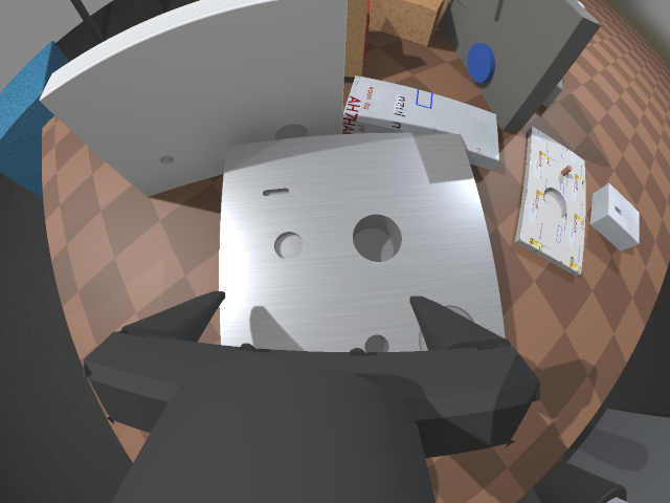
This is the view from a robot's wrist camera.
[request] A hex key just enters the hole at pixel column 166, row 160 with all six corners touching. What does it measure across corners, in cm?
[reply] around 1.1 cm
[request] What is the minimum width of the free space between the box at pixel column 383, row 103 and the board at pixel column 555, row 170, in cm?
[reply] around 3.8 cm
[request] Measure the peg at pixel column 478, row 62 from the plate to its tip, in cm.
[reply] around 0.7 cm
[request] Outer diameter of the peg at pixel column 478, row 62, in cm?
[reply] around 4.6 cm
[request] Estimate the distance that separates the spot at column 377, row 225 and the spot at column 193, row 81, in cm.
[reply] around 14.9 cm
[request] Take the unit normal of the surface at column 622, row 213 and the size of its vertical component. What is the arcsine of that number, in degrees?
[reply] around 86°
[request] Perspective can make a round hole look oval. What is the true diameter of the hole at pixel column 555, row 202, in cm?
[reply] around 3.2 cm
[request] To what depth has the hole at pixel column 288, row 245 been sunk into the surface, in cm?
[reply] around 0.4 cm
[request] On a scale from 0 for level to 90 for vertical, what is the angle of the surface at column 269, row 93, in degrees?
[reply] around 90°
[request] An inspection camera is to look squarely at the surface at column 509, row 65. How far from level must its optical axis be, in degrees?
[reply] around 0°
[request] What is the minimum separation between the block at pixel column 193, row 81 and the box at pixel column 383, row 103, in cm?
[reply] around 0.5 cm
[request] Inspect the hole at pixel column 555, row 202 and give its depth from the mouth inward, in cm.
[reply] around 0.6 cm
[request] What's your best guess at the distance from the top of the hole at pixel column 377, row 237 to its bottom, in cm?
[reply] around 2.5 cm
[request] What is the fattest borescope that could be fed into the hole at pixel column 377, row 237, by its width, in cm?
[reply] around 3.0 cm
